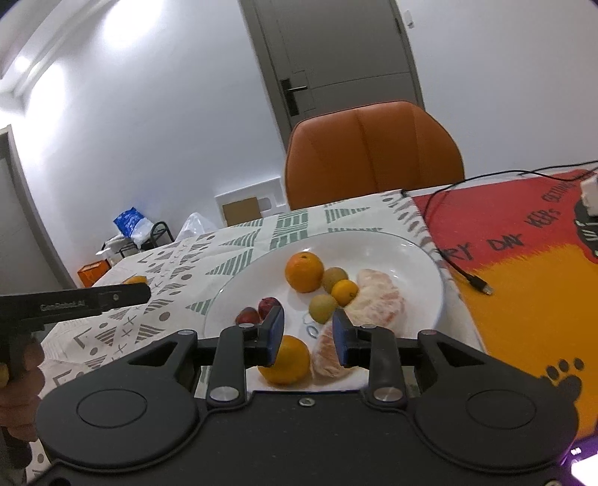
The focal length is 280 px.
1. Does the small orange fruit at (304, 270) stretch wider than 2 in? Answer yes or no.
no
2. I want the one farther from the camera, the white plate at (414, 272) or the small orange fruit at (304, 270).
the small orange fruit
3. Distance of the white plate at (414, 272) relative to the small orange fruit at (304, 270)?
10.6 cm
